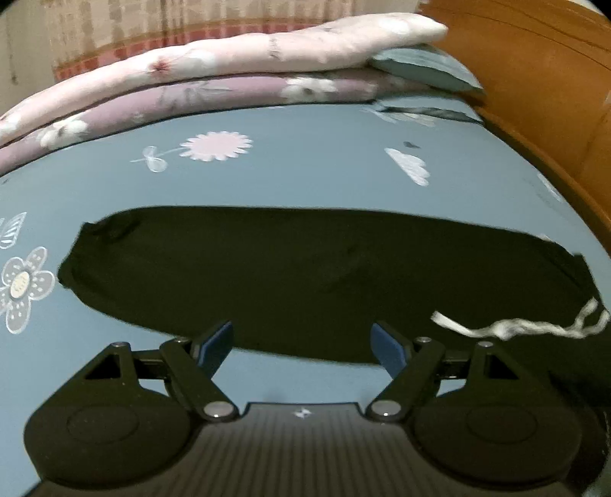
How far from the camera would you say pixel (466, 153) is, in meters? 0.603 meters from the camera.
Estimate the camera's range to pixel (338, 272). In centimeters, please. That's 32.7 centimeters.
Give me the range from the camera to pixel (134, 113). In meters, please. 0.605 meters or so.
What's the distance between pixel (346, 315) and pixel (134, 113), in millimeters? They're about 745 millimeters apart.
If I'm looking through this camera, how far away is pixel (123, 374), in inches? Depth: 2.8 inches.
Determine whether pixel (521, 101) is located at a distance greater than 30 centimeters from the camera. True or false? True
